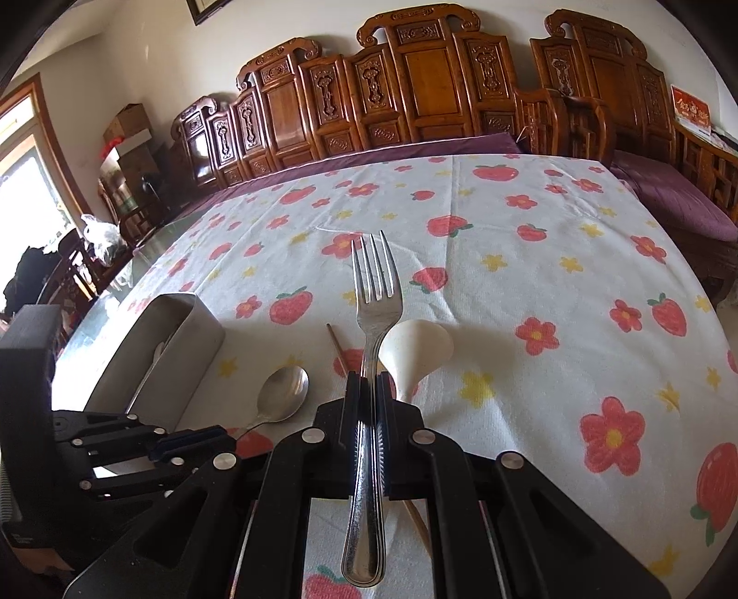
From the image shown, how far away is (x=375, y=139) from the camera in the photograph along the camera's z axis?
107.5 centimetres

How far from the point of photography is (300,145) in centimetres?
118.6

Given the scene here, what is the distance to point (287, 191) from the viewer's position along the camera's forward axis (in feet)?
1.900

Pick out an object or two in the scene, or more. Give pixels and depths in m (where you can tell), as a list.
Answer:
- purple cushioned bench (669, 198)
- metal fork (376, 295): 0.156 m

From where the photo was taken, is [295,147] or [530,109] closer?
[530,109]

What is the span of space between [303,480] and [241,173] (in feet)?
5.580

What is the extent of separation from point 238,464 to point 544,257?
0.291 metres

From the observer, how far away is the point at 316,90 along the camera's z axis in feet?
3.275

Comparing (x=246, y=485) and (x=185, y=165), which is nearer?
(x=246, y=485)

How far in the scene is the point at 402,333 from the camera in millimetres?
195

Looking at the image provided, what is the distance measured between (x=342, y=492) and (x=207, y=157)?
1940 mm

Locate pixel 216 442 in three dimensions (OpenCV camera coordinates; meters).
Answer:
(-0.097, 0.084, 0.150)

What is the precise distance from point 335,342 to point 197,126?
187.6 centimetres

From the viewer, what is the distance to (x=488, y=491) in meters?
0.061

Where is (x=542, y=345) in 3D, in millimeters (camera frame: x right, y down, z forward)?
(130, 25, 181)

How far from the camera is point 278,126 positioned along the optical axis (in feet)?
3.787

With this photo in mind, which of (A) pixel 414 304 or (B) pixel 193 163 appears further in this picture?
(B) pixel 193 163

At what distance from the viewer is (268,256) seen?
0.380 meters
